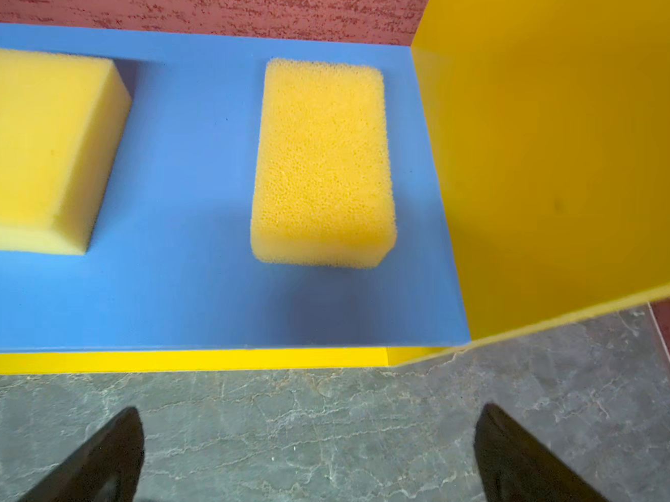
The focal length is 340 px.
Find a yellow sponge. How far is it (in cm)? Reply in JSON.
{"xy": [322, 199], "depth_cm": 16.5}
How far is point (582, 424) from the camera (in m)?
0.298
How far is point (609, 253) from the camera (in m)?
0.102
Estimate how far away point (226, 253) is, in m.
0.180
